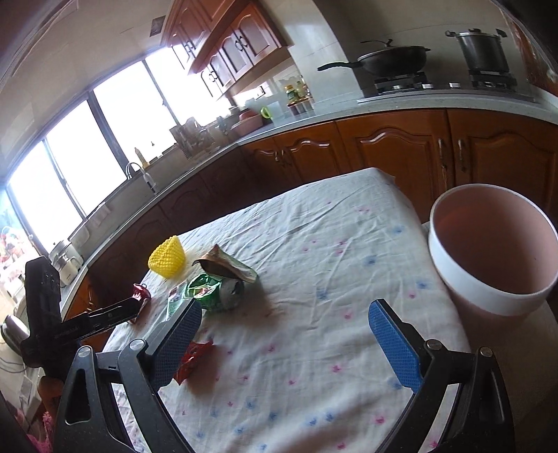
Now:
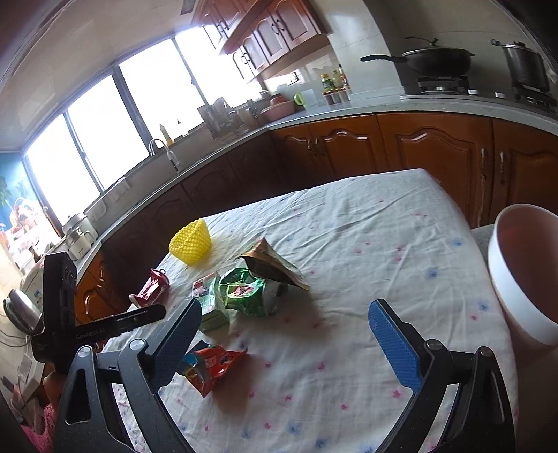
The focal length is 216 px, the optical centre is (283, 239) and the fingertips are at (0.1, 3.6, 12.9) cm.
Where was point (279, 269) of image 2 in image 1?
[226, 267]
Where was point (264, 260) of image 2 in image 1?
[214, 261]
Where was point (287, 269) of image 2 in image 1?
[234, 267]
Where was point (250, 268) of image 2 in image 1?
[205, 269]
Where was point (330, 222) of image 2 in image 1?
[284, 227]
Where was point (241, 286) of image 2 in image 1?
[205, 288]
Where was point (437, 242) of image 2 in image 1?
[378, 232]
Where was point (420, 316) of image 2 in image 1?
[357, 299]
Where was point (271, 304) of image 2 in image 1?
[228, 300]
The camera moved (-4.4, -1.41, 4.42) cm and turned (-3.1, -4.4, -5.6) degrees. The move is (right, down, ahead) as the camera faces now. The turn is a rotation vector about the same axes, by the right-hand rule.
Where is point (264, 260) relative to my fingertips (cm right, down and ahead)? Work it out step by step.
In image 1: (214, 261)
Lens distortion: too large to triangulate
Depth by eye ~ 19.4 cm
Right of the camera = (x - centre x) * depth / focal length = (264 - 283) * 19.4 / 216 = -1.7 cm
Down from the camera = (y - centre y) * depth / focal length = (260 - 239) * 19.4 / 216 = 1.9 cm
Offset = (right, down, depth) - fingertips = (-1.7, 1.9, 19.4) - (0.1, 3.6, 12.9) = (-1.8, -1.7, 6.5) cm
Between the fingers? no
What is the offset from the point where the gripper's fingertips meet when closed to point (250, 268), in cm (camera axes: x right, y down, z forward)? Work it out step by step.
In image 1: (205, 269)
Lens distortion: too large to triangulate
Depth by eye ~ 19.6 cm
Right of the camera = (x - centre x) * depth / focal length = (250 - 283) * 19.6 / 216 = -3.0 cm
Down from the camera = (y - centre y) * depth / focal length = (268 - 239) * 19.6 / 216 = 2.6 cm
Offset = (right, down, depth) - fingertips = (-3.0, 2.6, 19.6) - (0.1, 3.6, 12.9) = (-3.1, -1.0, 6.7) cm
Between the fingers? no
